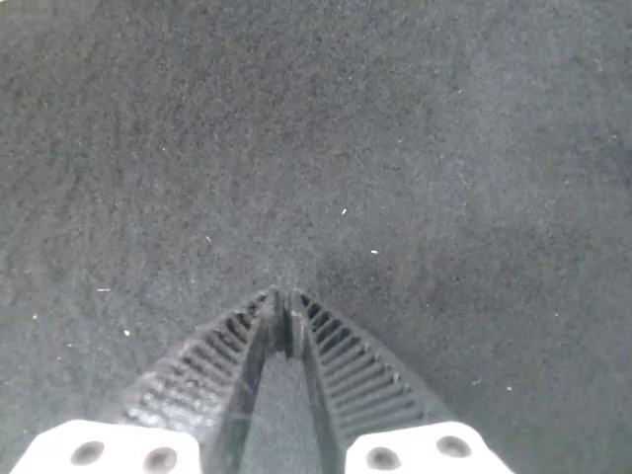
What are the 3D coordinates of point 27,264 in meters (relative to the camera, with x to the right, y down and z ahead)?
(-0.095, 0.011, 0.151)

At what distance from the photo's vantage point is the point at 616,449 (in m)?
0.146

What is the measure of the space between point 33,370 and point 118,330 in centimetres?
3.2

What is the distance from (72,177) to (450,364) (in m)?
0.143

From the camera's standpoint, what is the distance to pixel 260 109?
0.155 metres

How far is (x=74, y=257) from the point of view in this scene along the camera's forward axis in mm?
152

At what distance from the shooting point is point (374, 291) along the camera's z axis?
0.151 metres

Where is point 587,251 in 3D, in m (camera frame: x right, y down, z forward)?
(0.093, 0.007, 0.151)

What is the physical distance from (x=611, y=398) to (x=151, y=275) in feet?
0.517

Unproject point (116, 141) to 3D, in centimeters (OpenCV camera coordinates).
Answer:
(-6.7, -3.0, 15.5)

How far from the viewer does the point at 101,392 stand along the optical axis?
0.148 m

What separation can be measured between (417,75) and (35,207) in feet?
0.457

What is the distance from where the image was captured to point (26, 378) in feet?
0.493

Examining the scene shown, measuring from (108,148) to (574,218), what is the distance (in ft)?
0.526

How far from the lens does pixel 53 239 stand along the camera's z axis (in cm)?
15.3

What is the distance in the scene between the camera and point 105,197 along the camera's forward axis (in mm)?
154

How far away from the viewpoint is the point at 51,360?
0.150 metres

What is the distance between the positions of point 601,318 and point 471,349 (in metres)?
0.045
